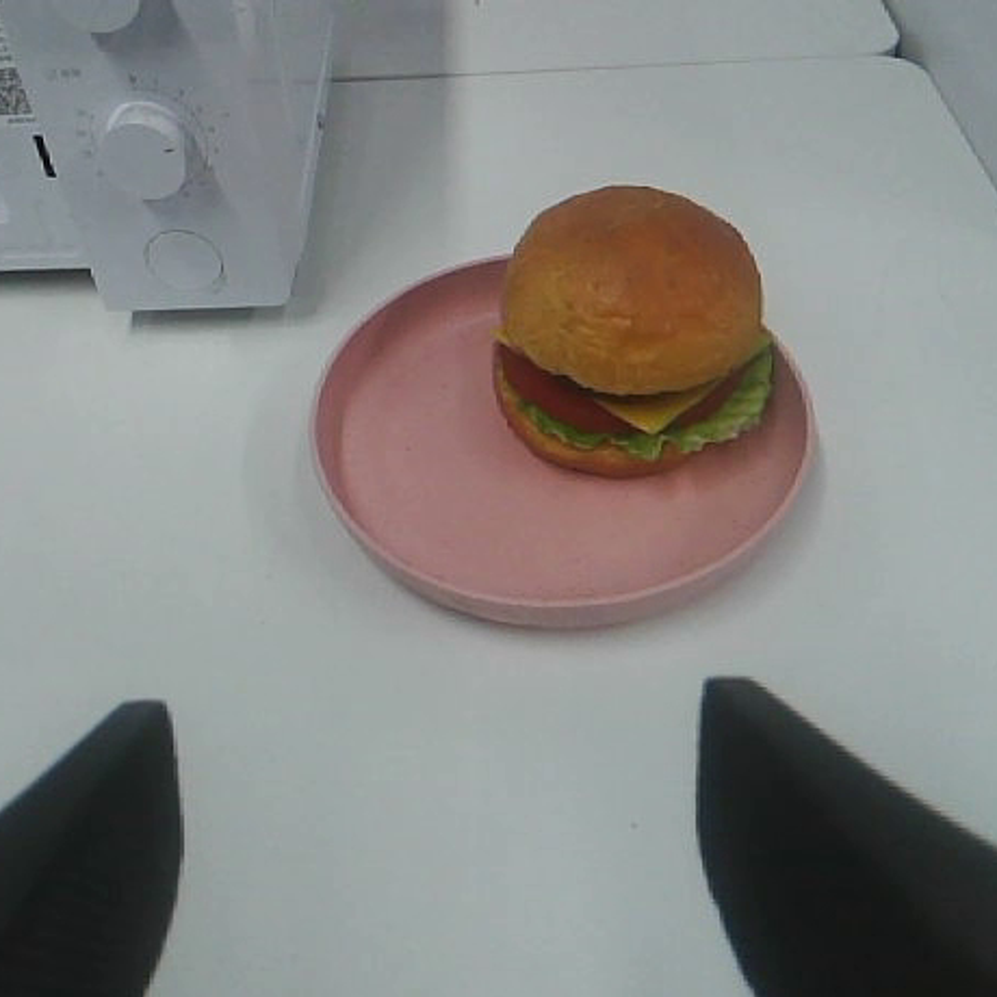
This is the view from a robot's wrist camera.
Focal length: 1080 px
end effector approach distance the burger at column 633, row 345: 29.9 centimeters
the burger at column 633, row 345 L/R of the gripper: right
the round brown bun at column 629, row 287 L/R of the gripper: right
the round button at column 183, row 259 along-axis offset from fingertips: 41.1 centimeters
